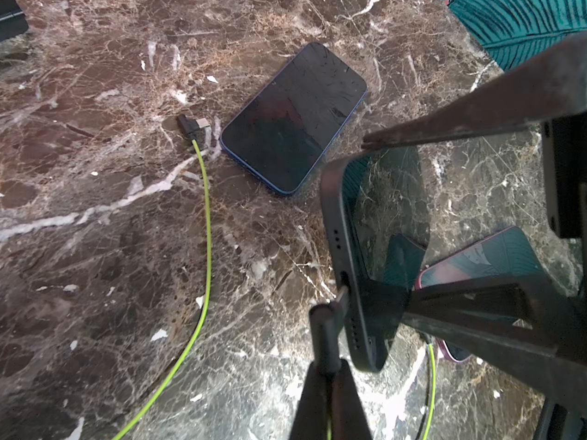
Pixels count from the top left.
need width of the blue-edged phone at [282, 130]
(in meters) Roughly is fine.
0.07 m
